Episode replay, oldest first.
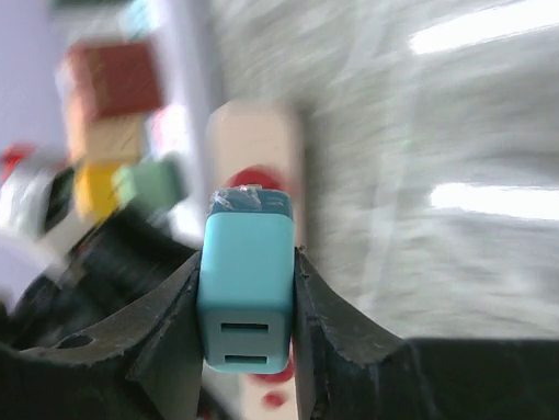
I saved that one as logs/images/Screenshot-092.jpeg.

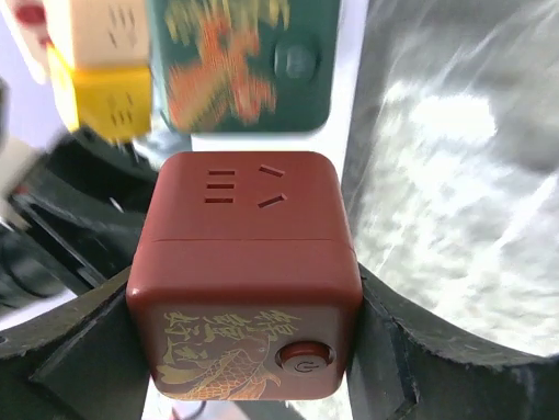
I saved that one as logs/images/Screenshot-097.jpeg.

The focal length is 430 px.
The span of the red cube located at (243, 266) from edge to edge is 5.4 cm.
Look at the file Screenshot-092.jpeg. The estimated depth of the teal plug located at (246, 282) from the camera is 11.8 cm.
